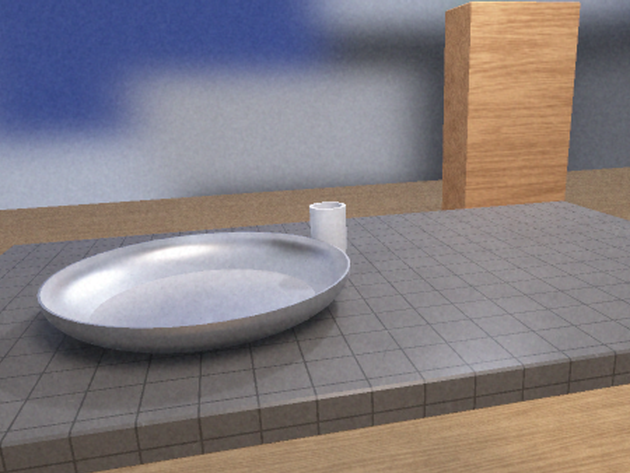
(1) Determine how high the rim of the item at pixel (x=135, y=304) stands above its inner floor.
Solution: About 3.5 cm.
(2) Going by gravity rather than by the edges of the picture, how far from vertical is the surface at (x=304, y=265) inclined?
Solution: About 55°.
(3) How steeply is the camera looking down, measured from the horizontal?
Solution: About 14°.
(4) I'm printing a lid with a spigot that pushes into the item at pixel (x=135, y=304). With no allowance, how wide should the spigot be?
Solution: About 26.8 cm.
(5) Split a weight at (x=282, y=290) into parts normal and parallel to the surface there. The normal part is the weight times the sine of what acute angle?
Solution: About 90°.
